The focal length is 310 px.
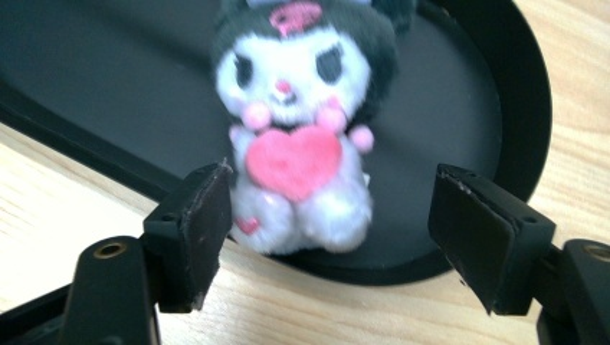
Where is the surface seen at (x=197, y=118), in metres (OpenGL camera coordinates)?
(-0.051, 0.026, -0.150)

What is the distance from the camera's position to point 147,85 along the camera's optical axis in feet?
0.494

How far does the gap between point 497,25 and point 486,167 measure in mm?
67

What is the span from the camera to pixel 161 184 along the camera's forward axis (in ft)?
0.471

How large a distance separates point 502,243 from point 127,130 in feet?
0.506

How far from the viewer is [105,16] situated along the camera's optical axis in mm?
155

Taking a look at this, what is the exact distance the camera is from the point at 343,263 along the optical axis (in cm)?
14.4

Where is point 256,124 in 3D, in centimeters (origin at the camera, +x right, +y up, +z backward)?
(-1.6, 1.6, -10.7)

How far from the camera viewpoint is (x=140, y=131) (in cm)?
14.8

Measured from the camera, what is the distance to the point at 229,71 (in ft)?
0.366

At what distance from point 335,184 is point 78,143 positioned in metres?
0.124

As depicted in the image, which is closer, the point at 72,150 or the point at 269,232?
the point at 269,232

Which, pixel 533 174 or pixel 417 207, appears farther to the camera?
pixel 417 207

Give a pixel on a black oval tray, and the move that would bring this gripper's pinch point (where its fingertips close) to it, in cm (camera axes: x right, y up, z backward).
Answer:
[461, 92], offset (7.1, 4.7, -4.6)

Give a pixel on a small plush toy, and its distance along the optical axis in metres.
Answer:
(299, 122), 0.107 metres

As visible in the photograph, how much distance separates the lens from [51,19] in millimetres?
152

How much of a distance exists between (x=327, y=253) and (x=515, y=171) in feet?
0.300

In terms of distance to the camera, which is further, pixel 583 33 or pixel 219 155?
pixel 583 33

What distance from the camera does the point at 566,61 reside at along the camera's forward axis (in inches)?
6.64
